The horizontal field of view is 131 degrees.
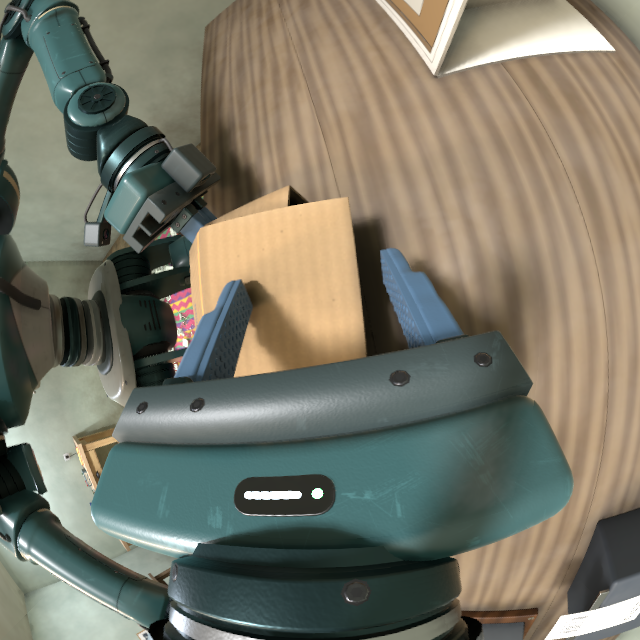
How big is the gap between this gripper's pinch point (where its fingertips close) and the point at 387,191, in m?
0.099

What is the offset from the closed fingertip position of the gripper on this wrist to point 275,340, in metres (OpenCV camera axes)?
(-0.022, 0.034, 0.009)

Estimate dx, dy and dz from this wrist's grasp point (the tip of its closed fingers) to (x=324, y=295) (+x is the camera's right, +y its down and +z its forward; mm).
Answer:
(6, 9, 2)

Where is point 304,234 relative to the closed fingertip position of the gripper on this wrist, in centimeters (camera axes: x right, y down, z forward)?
(-0.5, -2.6, 0.3)

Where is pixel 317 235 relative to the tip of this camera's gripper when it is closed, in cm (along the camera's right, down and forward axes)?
(0.3, -2.5, 0.1)

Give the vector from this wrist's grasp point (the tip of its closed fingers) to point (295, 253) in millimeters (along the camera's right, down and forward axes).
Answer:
(-10, -15, 4)

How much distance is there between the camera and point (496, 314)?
158 mm

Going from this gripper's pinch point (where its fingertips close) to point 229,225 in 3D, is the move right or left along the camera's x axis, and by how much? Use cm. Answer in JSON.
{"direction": "left", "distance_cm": 5.3}

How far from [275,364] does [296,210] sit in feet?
0.298

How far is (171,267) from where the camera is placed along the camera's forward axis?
5.840ft

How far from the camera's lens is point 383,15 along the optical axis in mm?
158

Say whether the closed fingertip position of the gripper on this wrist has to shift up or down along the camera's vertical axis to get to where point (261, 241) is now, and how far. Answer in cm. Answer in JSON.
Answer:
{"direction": "up", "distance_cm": 2.4}

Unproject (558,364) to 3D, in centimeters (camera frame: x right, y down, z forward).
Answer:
(15.7, 2.9, 13.6)

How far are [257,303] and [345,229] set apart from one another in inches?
2.60

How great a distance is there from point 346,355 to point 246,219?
0.330 feet

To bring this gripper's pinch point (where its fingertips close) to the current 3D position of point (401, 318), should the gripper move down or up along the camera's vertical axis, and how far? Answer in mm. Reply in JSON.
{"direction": "down", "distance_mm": 22}

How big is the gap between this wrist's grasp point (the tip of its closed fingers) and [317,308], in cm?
1.6

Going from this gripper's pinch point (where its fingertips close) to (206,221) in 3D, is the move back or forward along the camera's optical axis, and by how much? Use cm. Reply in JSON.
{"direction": "forward", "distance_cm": 6.6}

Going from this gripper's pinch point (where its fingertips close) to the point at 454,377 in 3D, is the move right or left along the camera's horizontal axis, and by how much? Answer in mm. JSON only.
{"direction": "right", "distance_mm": 33}

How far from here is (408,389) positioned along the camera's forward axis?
0.185ft
